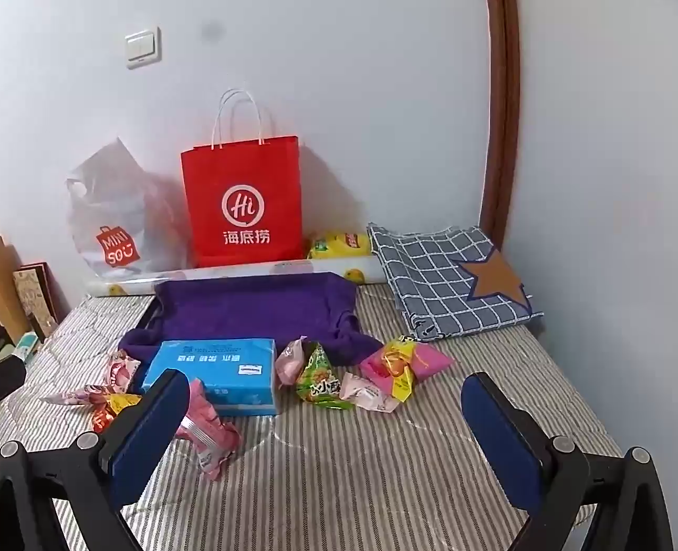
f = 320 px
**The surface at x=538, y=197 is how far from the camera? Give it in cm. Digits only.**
57.9

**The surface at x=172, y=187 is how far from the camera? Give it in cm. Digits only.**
64.9

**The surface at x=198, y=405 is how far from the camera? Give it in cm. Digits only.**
28.9

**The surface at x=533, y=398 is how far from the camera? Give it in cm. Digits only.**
35.5

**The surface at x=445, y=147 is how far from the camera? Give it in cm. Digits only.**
67.9

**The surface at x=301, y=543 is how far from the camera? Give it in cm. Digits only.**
21.2

